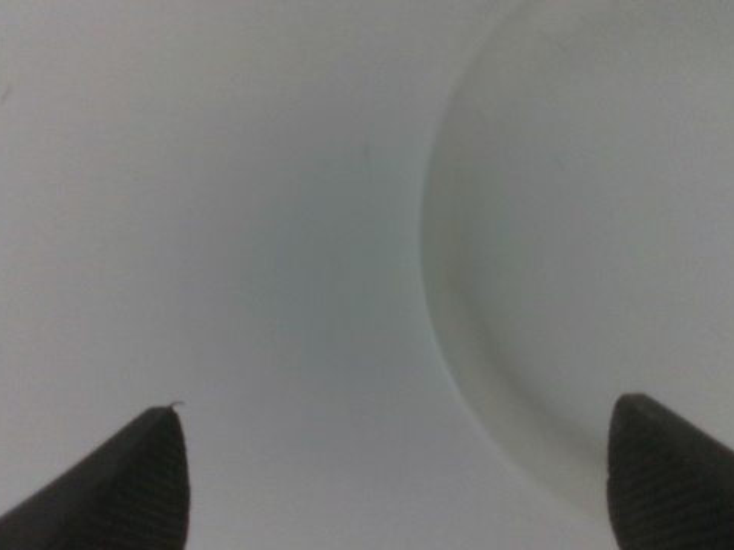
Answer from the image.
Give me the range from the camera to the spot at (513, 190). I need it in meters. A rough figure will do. Approx. 0.22m.
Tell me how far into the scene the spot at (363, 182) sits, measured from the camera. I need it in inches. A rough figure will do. Approx. 9in.
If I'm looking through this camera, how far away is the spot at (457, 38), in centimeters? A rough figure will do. Approx. 22cm.
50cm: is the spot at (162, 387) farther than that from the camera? No.
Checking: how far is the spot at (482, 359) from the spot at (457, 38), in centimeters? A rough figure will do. Approx. 10cm.
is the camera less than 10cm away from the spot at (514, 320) No.
